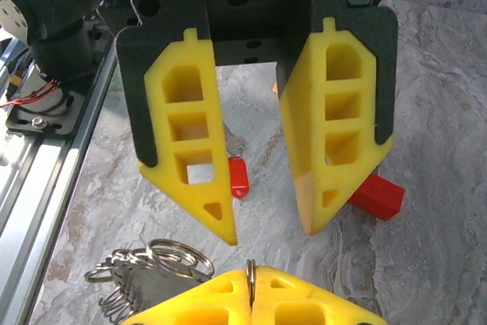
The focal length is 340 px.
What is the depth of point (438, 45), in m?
0.55
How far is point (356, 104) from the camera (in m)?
0.10
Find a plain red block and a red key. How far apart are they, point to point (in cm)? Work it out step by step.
Plain red block: pixel (377, 197), depth ≈ 34.5 cm
Red key: pixel (238, 177), depth ≈ 36.0 cm
Gap in the image plane ≈ 14.2 cm
Depth gap = 36.0 − 34.5 = 1.5 cm
Total distance = √(gap in the image plane² + depth gap²) = √(14.2² + 1.5²) = 14.3 cm
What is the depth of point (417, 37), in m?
0.55
